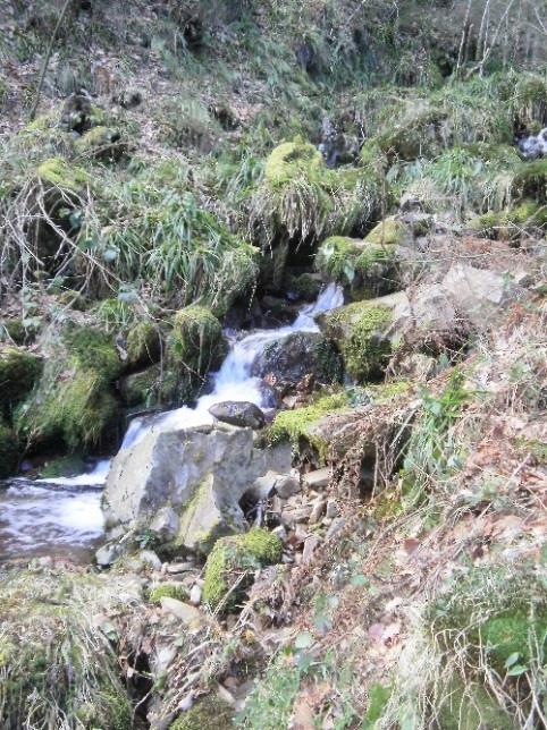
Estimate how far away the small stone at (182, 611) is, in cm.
328.1
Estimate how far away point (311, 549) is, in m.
3.623
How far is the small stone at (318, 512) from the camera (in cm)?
397.1
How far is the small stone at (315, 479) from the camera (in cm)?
427.7
